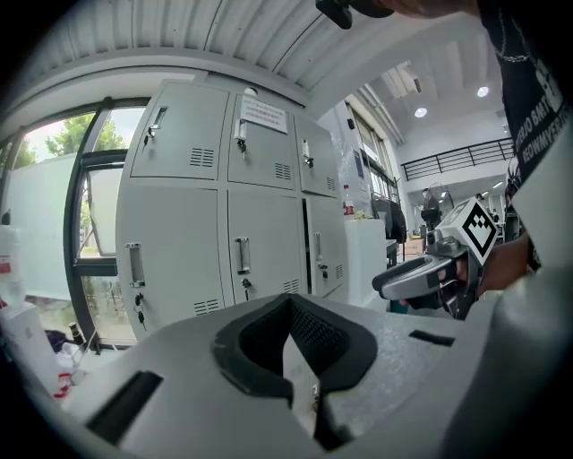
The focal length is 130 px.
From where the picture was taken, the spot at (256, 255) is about 0.42 metres away.
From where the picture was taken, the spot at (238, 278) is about 0.38 metres away.
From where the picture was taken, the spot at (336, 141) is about 0.90 metres away.
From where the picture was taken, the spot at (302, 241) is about 0.53 metres away.
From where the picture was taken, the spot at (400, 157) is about 4.48 metres away.
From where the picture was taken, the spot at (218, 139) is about 0.37 metres away.
